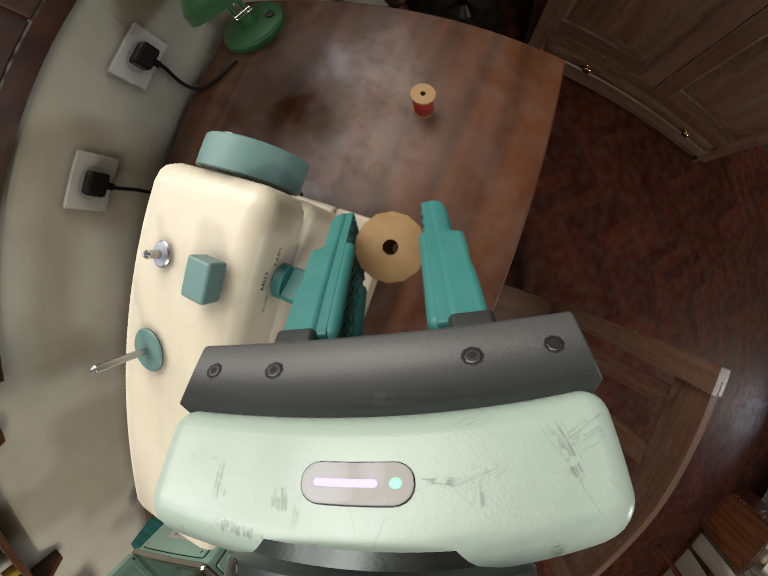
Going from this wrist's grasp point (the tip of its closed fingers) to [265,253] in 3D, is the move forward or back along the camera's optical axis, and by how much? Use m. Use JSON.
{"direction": "forward", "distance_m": 0.023}

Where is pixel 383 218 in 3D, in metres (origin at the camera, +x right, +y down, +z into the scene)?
(0.000, -0.030, 0.134)

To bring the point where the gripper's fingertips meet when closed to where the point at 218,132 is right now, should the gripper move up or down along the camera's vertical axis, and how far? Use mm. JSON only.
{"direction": "up", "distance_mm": 72}

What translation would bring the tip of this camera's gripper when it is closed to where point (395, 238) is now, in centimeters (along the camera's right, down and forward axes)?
(0.1, 0.6, -1.7)

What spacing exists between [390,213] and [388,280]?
0.029 m

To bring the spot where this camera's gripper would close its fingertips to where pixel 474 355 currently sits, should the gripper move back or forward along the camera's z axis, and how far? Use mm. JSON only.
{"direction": "back", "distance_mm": 91}

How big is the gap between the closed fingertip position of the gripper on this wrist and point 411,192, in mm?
259

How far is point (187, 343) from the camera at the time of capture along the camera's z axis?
0.569 feet

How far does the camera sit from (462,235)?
0.112m

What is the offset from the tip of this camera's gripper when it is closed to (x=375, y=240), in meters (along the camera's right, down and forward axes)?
(-0.008, 0.006, -0.016)

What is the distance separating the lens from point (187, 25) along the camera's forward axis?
1.068 feet

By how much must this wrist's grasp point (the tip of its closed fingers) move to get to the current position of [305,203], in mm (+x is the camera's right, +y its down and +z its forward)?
(-59, -32, 61)

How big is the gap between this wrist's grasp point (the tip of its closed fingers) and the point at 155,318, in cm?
16.8

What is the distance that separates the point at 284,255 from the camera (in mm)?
199

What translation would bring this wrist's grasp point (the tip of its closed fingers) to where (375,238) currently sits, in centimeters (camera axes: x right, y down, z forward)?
(-0.8, 0.6, -1.6)

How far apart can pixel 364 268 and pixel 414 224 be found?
0.094 feet

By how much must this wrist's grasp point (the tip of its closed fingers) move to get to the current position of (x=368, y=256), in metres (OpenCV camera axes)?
(-0.011, 0.013, -0.015)

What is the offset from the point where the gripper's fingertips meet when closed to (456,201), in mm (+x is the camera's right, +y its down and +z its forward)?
(88, -83, 233)

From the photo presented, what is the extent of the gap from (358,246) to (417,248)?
0.026 metres

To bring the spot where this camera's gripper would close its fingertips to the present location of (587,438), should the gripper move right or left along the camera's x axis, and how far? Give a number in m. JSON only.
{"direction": "right", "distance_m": 0.030}
